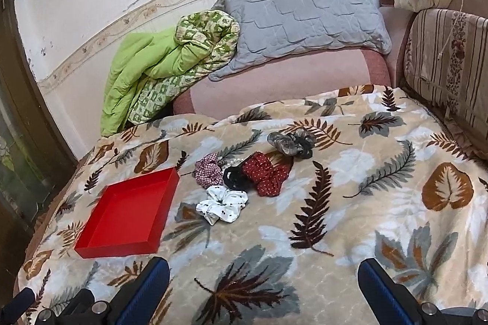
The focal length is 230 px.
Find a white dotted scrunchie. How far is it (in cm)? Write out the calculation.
Position in the image: (223, 207)
Edge pixels: (210, 223), (230, 190)
Span in pixels = sqrt((230 - 210)**2 + (223 - 190)**2) = 39 px
True span ~ 7.1 cm
Depth = focal length * true span / span in pixels = 230 * 7.1 / 39 = 41.9 cm
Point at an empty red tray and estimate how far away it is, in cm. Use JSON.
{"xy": [94, 250], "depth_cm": 37.5}
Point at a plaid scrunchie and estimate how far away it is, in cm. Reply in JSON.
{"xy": [209, 169], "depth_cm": 47.7}
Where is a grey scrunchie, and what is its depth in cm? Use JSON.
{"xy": [293, 143], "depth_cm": 47.5}
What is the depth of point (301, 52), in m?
0.653
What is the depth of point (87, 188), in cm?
64.1
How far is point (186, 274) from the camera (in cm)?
32.7
